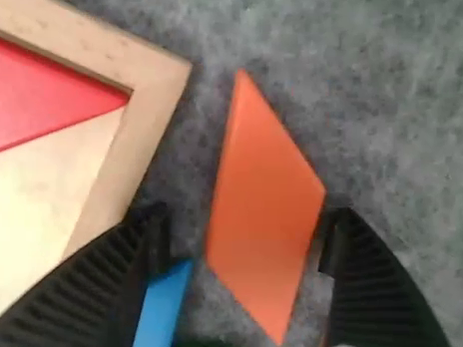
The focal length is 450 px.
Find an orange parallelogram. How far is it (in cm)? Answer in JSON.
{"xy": [262, 205], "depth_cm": 10.8}
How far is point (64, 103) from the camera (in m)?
0.101
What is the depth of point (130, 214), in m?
0.114
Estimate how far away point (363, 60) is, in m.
0.105
